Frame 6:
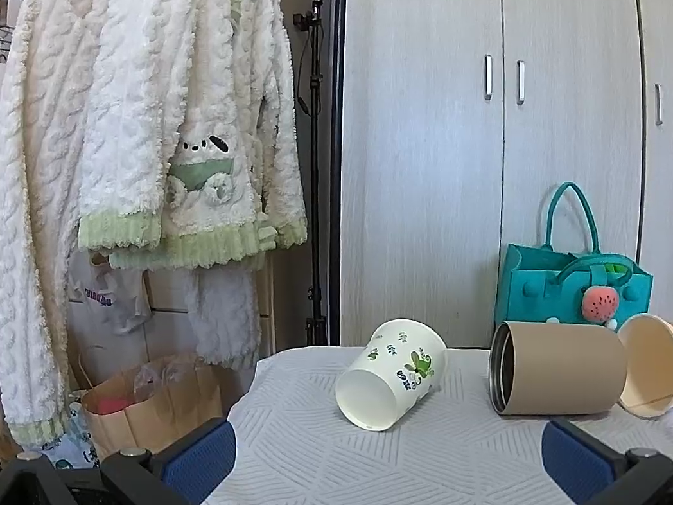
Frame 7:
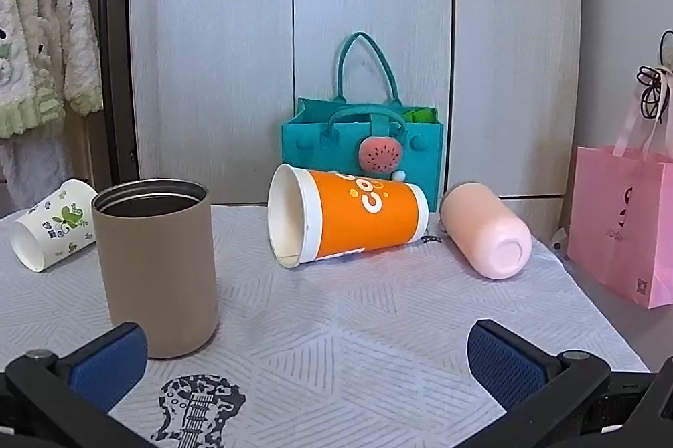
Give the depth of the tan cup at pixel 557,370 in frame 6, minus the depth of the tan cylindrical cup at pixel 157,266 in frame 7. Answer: 7 centimeters
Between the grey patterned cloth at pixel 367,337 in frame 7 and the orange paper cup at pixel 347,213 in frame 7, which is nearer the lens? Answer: the grey patterned cloth
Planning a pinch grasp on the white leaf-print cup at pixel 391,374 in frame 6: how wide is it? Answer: approximately 6 centimeters
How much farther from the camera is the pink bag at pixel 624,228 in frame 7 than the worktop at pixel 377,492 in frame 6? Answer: 52 centimeters
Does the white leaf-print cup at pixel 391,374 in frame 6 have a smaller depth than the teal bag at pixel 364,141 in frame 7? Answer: yes
